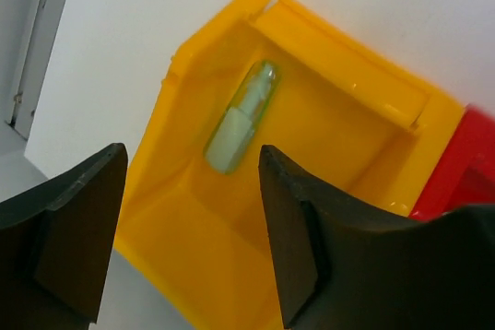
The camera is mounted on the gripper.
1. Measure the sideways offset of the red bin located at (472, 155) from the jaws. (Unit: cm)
12.0 centimeters right.
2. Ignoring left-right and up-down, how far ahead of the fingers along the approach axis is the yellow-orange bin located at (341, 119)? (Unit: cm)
5.2 centimeters.
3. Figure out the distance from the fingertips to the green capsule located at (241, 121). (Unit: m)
0.091 meters.
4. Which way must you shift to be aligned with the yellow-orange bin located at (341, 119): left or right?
Right.
